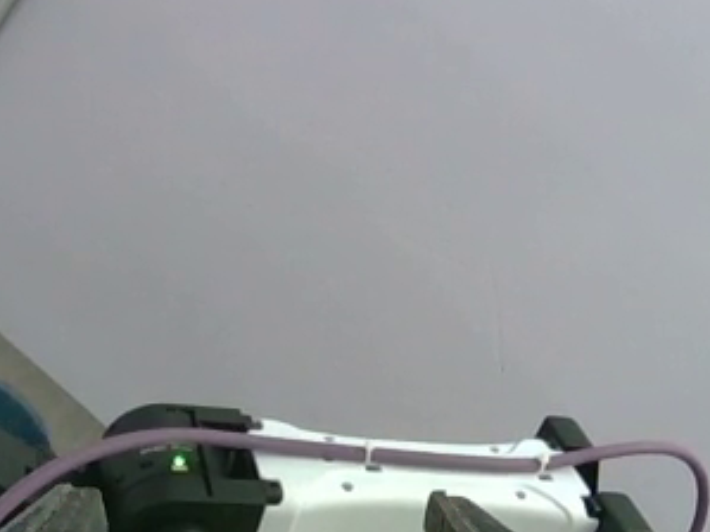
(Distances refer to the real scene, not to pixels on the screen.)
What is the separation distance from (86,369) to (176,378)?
0.098 m

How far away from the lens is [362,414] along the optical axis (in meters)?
0.936

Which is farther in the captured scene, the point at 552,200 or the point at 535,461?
the point at 552,200

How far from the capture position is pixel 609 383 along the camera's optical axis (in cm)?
90.1

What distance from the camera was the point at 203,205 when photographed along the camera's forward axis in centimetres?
91.3

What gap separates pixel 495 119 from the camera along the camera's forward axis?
2.838 feet

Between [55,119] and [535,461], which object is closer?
[535,461]

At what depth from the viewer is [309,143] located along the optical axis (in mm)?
890

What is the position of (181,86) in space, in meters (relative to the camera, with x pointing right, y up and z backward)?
(-0.164, 0.166, -0.893)

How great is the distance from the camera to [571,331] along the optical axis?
0.894 meters

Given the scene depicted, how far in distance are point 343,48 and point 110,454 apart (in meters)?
0.554

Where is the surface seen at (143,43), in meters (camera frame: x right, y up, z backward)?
(-0.198, 0.205, -0.889)

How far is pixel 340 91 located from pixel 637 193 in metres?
0.281

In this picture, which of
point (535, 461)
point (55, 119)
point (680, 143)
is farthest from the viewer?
point (55, 119)

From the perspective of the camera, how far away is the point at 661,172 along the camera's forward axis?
857 mm

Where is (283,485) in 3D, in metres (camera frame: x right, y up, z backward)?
(-0.032, -0.099, -0.412)

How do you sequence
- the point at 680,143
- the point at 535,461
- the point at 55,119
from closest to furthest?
the point at 535,461 → the point at 680,143 → the point at 55,119

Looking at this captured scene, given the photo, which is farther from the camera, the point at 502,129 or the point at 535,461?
the point at 502,129

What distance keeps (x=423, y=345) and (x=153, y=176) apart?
0.310m

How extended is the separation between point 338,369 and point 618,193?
30.7 centimetres

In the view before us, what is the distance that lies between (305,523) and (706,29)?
60.8cm

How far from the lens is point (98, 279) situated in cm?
93.7

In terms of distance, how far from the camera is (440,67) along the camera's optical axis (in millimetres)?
862
